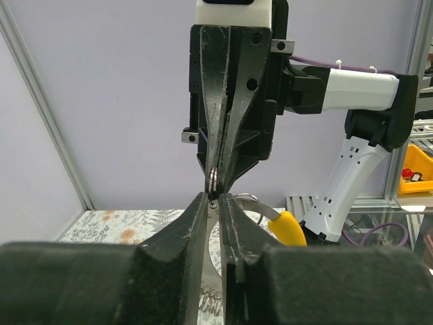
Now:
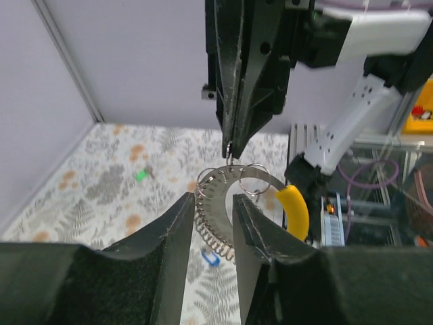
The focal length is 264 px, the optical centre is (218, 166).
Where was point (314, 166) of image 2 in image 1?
[317, 233]
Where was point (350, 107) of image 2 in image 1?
[344, 169]
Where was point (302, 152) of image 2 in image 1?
[302, 221]
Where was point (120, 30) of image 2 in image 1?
[114, 119]
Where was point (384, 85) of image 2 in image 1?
[369, 145]
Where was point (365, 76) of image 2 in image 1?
[348, 138]
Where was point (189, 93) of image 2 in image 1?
[180, 174]
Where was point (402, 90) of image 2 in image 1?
[388, 147]
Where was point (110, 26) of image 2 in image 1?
[105, 116]
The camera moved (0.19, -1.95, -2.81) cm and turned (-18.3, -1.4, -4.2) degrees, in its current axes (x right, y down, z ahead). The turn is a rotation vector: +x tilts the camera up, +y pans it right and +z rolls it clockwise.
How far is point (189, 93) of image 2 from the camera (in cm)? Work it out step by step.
Match in image 1: (180, 174)
Lens distortion: small
With the camera's turn undone = (180, 174) rotated by (18.3, 1.4, 4.2) degrees = (188, 85)
Parallax in y = 85 - 93 = -8 px, too small to triangulate
Depth ~ 87.0 cm
